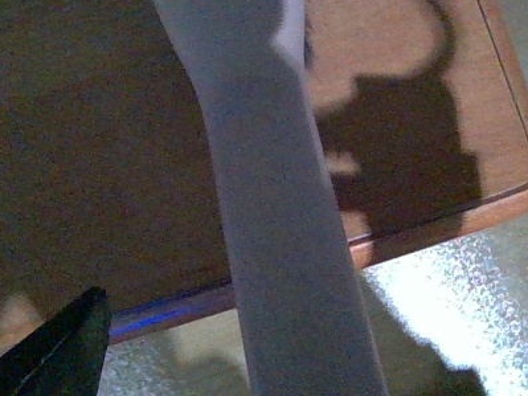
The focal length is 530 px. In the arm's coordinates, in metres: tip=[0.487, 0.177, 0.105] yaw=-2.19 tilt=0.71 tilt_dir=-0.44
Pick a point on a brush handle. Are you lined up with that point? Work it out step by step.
Brush handle: at (278, 237)
Spot straight below the gripper: (318, 308)
Error right in the image ≈ -0.007 m
Error up in the image ≈ 0.013 m
Image right, in the arm's axes = (cos(yaw), sin(yaw)) = (cos(-2.19), sin(-2.19)) = (-0.580, -0.814)
Image up, in the arm's axes = (-sin(yaw), cos(yaw)) = (0.814, -0.580)
Move = error right · image right + error up · image up = -0.007 · (-0.580, -0.814) + 0.013 · (0.814, -0.580) = (0.015, -0.002) m
Goal = tip + move = (0.487, 0.177) + (0.015, -0.002) = (0.502, 0.175) m
Length of the move = √(0.015² + (-0.002)²) = 0.015 m
Lined up (within 0.02 m)? 0.015 < 0.02, so yes
